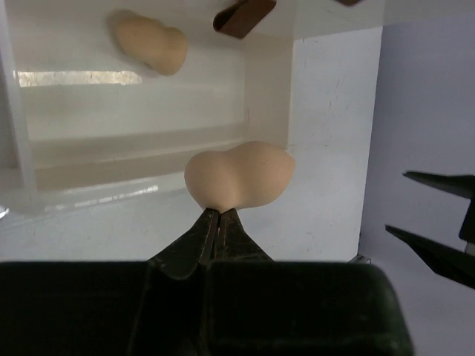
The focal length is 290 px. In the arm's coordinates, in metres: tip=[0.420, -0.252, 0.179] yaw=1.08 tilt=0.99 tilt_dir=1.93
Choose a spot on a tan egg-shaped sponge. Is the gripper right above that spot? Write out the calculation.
Tan egg-shaped sponge: at (243, 177)
Going straight down, the gripper lands at: (143, 187)
Offset right in the image ≈ 0.000 m
Offset up in the image ≈ 0.021 m
Image right, in the arm's axes = (cos(yaw), sin(yaw)) = (cos(1.08), sin(1.08)) = (0.471, 0.882)
Image up, in the arm's axes = (-sin(yaw), cos(yaw)) = (-0.882, 0.471)
Move = offset right · image right + offset up · image up = 0.000 · (0.471, 0.882) + 0.021 · (-0.882, 0.471) = (-0.019, 0.010) m
Target = tip + move = (0.420, -0.252) + (-0.019, 0.010) = (0.401, -0.242) m
Distance to move = √((-0.019)² + 0.010²) = 0.021 m
Lined up (within 0.02 m)? 0.021 ≥ 0.02, so no
